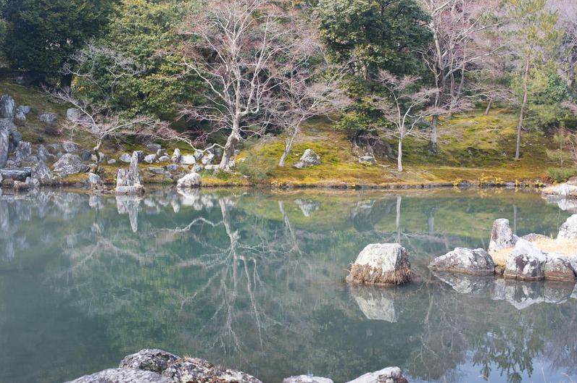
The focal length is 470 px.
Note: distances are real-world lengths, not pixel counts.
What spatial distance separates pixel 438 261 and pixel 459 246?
2725 millimetres

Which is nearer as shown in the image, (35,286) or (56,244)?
(35,286)

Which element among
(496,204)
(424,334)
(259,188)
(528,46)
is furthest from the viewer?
(528,46)

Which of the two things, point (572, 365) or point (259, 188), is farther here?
point (259, 188)

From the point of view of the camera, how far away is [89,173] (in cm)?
2847

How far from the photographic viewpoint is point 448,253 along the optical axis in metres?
11.9

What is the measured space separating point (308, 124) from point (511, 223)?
25215 mm

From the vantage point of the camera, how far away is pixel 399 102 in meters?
33.5

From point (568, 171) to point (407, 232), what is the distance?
21.4m

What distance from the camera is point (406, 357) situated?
22.8ft

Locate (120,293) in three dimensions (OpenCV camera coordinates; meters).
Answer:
(-3.49, 2.13, 9.76)

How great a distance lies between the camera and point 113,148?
32.3 meters

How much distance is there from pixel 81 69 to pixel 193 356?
31107 mm

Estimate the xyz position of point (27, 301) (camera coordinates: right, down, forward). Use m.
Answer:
(-5.05, 2.13, 9.08)

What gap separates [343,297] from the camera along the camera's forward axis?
9586mm

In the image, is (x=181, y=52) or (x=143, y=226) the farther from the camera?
(x=181, y=52)

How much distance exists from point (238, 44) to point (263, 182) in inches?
368

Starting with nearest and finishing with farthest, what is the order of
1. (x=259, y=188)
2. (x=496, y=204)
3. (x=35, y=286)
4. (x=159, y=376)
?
(x=159, y=376), (x=35, y=286), (x=496, y=204), (x=259, y=188)

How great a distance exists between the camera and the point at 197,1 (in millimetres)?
33500

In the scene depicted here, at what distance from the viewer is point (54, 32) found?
34424 millimetres

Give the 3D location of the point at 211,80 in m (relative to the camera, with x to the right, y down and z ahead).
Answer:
(-5.49, -7.88, 33.35)

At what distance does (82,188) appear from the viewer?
89.7ft

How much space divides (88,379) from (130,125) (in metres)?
27.4
